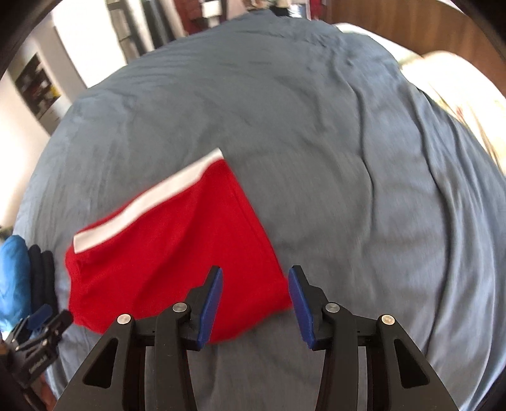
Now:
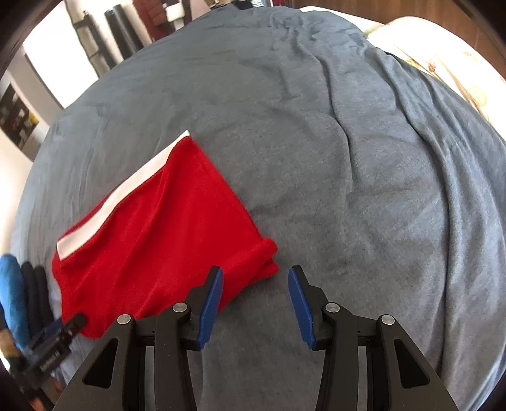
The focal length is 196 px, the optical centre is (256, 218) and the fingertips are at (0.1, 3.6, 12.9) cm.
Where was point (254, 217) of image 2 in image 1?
[278, 253]
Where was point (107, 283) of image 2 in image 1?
[126, 290]
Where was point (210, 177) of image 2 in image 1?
[239, 204]
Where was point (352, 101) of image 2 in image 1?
[381, 143]
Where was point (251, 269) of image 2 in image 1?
[272, 304]
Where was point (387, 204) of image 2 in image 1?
[396, 255]
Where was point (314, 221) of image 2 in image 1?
[329, 264]
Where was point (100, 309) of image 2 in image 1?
[114, 312]
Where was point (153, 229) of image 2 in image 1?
[180, 248]
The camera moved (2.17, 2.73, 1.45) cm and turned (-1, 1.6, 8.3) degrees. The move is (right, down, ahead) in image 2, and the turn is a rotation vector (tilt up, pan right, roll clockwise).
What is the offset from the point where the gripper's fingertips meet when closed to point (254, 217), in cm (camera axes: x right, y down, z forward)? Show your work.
Match in image 1: (278, 253)
Lens distortion: small
Corrected for the turn = (278, 253) rotated by (1, -1.6, -8.3) degrees = (277, 246)
Disparity in y = 246 - 217 = 29 px
Pixels from centre = 246 - 218 = 28 px
Depth = (focal length * move down - pixels from centre * move ahead) / disparity = (196 * 2.73 - 28 * 1.45) / 29 = (535.08 - 40.6) / 29 = 494.48 / 29 = 17.1 cm
Right of the camera = (x - centre x) * depth / focal length = (254 - 256) * 17.1 / 196 = -0.2 cm
Down from the camera = (y - centre y) * depth / focal length = (217 - 218) * 17.1 / 196 = -0.1 cm
From the fingertips = (right, down, depth) - fingertips = (-0.2, -0.1, 17.1) - (0.1, 3.6, 12.9) = (-0.3, -3.7, 4.2) cm
Between the fingers? no
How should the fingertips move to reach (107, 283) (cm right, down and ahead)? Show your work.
Match in image 1: (126, 290)
Lens distortion: too large to triangulate
Depth by eye ~ 15.7 cm
Right of the camera ~ -16.0 cm
Down from the camera ~ 7.1 cm
From the fingertips = (right, down, depth) - fingertips = (-16.0, 7.1, 15.7) - (0.1, 3.6, 12.9) = (-16.1, 3.5, 2.8) cm
Between the fingers? no
